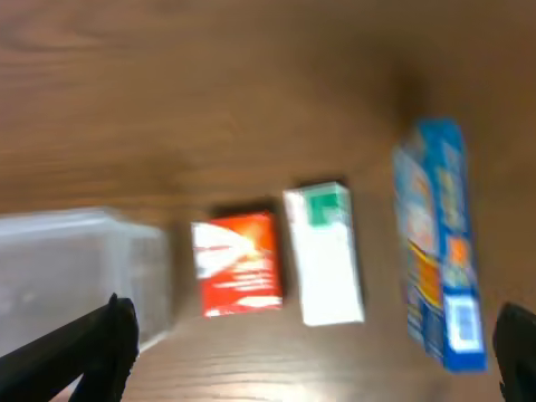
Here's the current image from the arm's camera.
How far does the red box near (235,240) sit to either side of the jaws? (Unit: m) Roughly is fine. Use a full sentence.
I need to move sideways to line up with the red box near (235,240), and the move is 0.07 m left.
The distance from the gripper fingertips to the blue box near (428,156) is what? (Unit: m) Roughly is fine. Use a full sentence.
The blue box near (428,156) sits 0.19 m from the gripper's fingertips.
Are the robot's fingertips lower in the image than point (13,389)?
No.
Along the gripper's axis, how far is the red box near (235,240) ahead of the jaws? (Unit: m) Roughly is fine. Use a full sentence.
Looking down the gripper's axis, the fingertips are behind the red box near (235,240) by 0.21 m.
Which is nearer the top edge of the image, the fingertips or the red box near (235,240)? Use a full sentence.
The red box near (235,240) is closer to the top edge than the fingertips.
